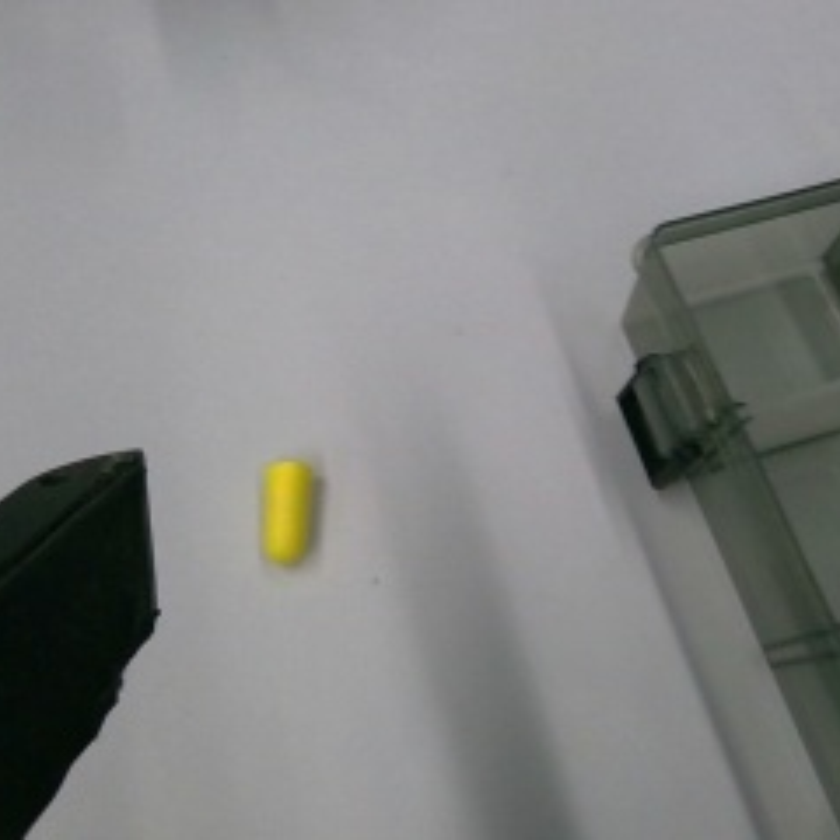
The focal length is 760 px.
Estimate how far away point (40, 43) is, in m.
0.27
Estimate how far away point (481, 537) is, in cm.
19.5
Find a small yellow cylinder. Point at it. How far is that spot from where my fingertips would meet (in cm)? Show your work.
Where the fingertips would meet: at (496, 464), depth ≈ 11.2 cm
Small yellow cylinder: at (285, 474), depth ≈ 19.1 cm
Forward = object depth - fingertip depth = 19.1 - 11.2 = 7.9 cm
Right of the fingertips ≈ -4.7 cm
Down from the fingertips ≈ 0.7 cm
Total distance = √(forward² + right² + down²) = √(7.9² + (-4.7)² + 0.7²) = 9.2 cm
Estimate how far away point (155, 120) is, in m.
0.25
